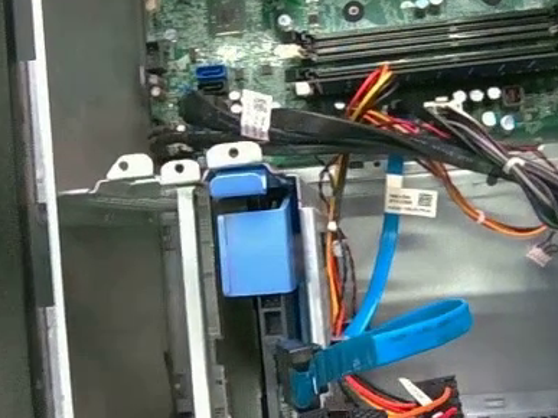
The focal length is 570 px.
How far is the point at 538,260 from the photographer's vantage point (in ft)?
1.02

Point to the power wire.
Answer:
[415,402]

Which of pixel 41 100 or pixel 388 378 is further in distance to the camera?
pixel 388 378

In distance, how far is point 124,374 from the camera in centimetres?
26.3

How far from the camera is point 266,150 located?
0.26m

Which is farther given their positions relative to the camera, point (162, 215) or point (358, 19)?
point (162, 215)

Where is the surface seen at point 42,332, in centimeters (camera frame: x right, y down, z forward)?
(-7.2, 3.8, 17.6)

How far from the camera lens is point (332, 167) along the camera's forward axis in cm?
27.0

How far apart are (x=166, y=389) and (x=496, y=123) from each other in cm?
23.1

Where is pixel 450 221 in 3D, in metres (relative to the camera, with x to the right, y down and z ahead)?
(0.098, 0.007, 0.322)

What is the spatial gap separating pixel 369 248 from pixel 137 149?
139mm

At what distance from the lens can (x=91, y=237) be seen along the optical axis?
9.72 inches

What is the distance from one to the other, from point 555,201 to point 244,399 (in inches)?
5.94

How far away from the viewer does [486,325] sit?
318 mm

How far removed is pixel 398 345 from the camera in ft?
0.46

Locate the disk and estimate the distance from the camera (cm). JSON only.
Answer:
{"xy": [247, 242], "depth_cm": 17.9}

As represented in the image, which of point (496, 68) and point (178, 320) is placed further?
point (178, 320)

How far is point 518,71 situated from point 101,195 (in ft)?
0.71

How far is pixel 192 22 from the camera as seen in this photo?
33.0cm

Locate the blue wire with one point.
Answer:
[401,332]
